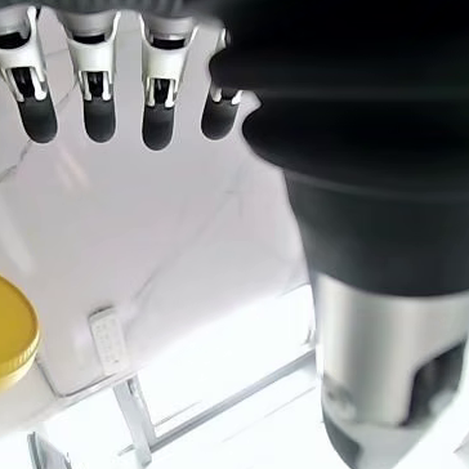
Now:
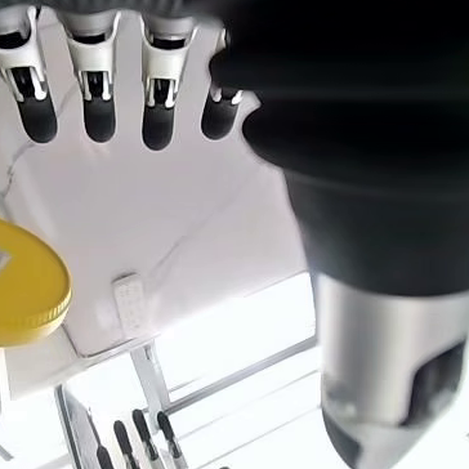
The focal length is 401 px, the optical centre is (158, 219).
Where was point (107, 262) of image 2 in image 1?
[83, 295]
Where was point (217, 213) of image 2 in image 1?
[193, 241]
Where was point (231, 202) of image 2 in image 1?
[206, 230]
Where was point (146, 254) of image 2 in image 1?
[123, 286]
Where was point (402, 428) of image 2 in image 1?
on the gripper
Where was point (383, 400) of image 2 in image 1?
on the gripper
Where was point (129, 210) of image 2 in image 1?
[104, 242]
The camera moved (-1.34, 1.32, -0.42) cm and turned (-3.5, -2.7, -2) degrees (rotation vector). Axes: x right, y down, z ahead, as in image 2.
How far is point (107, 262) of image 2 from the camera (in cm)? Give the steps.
Match in image 1: (83, 295)
Lens distortion: small
Corrected for the turn = (83, 295) rotated by (3.5, 2.7, 2) degrees = (101, 267)
Shift in x = 101 - 107 = -6 px, too small to triangulate
Depth by eye ~ 91.8 cm
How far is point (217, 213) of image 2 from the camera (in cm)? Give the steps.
Match in image 1: (193, 241)
Lens distortion: small
Corrected for the turn = (193, 241) rotated by (3.5, 2.7, 2) degrees = (212, 218)
Shift in x = 212 - 217 = -5 px, too small to triangulate
Depth by eye ~ 95.7 cm
